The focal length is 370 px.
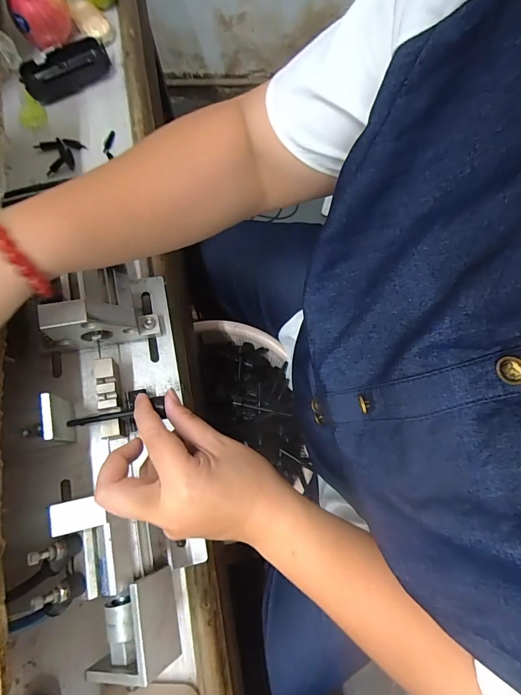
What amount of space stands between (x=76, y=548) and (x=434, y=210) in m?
0.317

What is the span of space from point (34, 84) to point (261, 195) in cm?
39.4

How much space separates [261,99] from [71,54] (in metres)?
0.384

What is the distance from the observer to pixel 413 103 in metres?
0.178

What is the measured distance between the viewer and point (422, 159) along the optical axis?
19.6 cm

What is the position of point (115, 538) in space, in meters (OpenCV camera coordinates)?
(-0.104, 0.137, 0.264)

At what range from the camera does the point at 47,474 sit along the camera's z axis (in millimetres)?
320

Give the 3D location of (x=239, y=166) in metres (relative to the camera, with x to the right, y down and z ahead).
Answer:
(-0.016, -0.136, 0.277)

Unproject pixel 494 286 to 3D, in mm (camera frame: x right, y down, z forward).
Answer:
(111, -29, 174)

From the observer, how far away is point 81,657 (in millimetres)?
326

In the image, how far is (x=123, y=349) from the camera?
0.362 meters

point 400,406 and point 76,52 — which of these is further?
point 76,52

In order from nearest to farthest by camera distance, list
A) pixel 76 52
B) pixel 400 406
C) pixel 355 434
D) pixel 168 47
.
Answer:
pixel 400 406, pixel 355 434, pixel 76 52, pixel 168 47

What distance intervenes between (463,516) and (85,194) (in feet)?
0.989

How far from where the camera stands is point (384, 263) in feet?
0.732

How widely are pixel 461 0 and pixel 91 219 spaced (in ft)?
0.745

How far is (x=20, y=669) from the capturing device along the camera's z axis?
32.6cm

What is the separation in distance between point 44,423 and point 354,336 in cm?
23.6

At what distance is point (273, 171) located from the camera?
28.4cm

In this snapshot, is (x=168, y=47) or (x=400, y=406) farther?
(x=168, y=47)

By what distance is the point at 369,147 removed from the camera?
196 millimetres

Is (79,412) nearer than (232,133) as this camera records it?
No

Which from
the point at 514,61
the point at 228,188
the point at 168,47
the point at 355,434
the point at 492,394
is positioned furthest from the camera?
the point at 168,47
